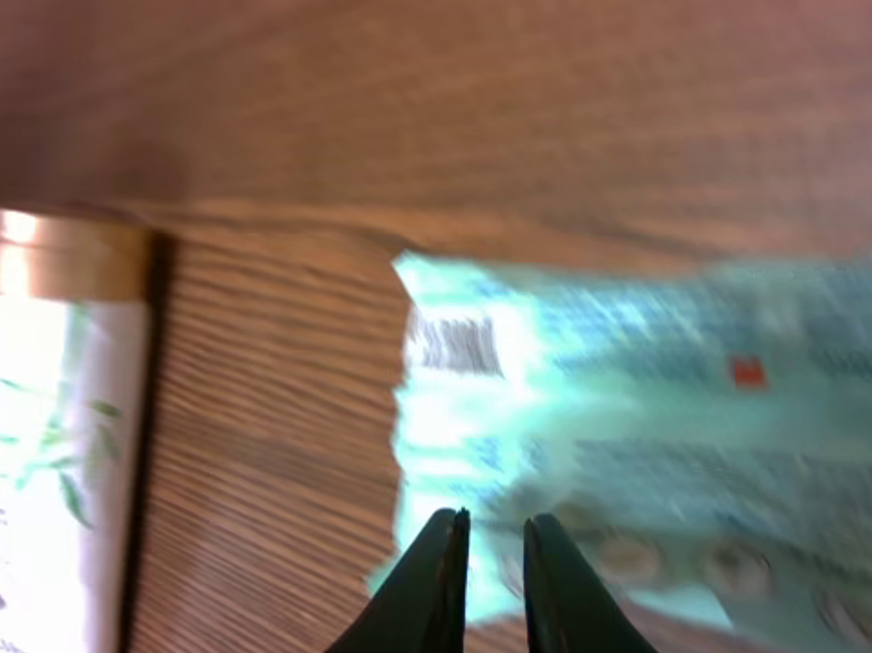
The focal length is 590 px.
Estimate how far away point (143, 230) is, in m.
0.198
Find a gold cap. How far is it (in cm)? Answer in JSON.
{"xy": [70, 256], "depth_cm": 17.6}
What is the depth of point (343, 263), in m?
0.169
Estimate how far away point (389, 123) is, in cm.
16.5
